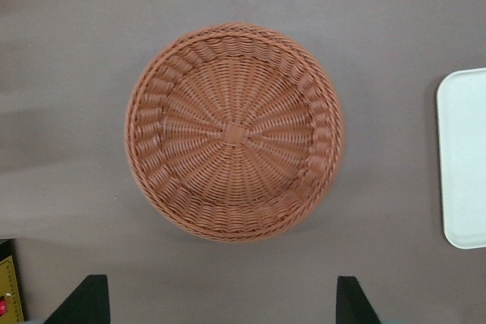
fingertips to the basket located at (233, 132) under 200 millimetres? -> no
